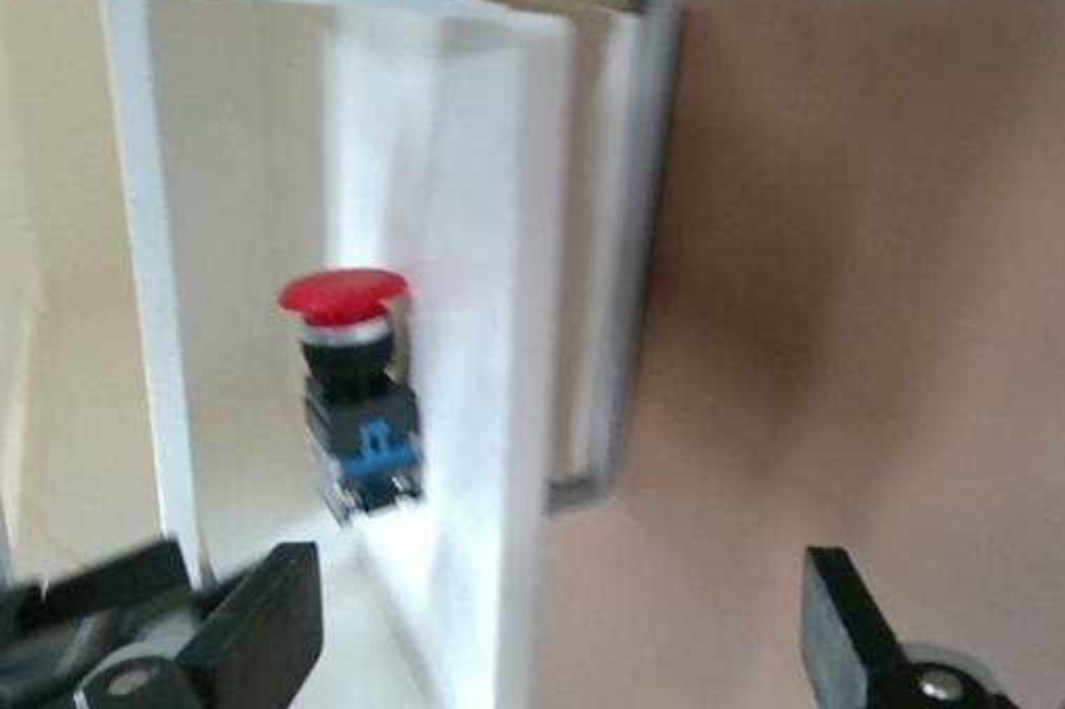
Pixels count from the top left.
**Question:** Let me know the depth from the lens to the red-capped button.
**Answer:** 27.5 cm.

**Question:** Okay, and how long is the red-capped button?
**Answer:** 4.3 cm.

